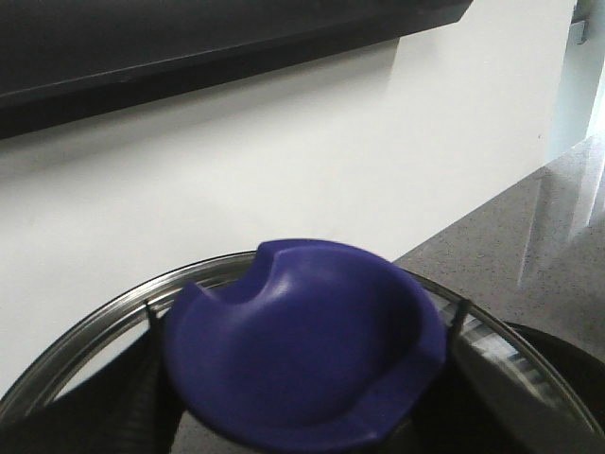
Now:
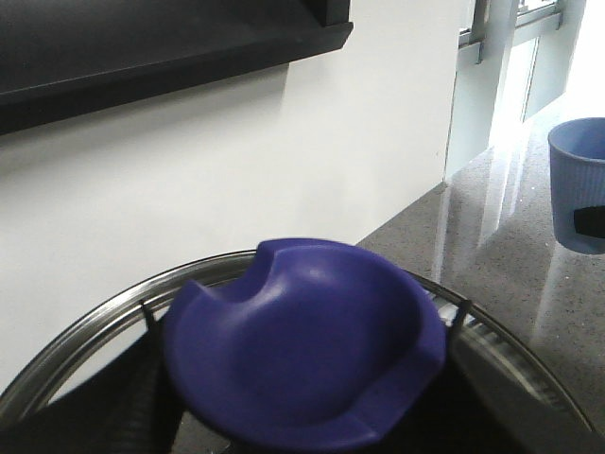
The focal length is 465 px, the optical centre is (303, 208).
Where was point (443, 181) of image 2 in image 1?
[544, 165]
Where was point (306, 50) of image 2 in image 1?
[425, 23]
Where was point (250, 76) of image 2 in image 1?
[362, 50]
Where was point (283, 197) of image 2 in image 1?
[382, 173]
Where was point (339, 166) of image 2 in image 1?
[439, 145]
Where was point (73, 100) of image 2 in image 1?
[221, 69]
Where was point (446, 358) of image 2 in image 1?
on the gripper
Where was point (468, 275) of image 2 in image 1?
[571, 264]
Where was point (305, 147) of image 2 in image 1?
[408, 123]
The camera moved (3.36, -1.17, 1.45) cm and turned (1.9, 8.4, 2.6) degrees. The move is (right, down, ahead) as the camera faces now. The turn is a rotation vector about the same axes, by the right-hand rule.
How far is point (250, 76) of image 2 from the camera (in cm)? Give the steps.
In image 1: (362, 50)
Lens distortion: small
Without the rotation = (362, 50) rotated by (-1.9, -8.4, -2.6) degrees = (287, 67)
Parallax in x = 287 - 250 = 37 px
Pixels from centre = 287 - 303 = -16 px
Depth = (focal length · move right - pixels from centre · move ahead) / parallax = (465 · 3.36 - (-16) · 1.45) / 37 = (1562.4 - (-23.2)) / 37 = 1585.6 / 37 = 42.9 cm
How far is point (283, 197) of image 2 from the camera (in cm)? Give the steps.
In image 1: (382, 173)
Lens distortion: small
Without the rotation = (382, 173) rotated by (-1.9, -8.4, -2.6) degrees = (312, 187)
Parallax in x = 312 - 283 = 29 px
Pixels from centre = 312 - 303 = 9 px
Depth = (focal length · move right - pixels from centre · move ahead) / parallax = (465 · 3.36 - 9 · 1.45) / 29 = (1562.4 - 13.05) / 29 = 1549.35 / 29 = 53.4 cm
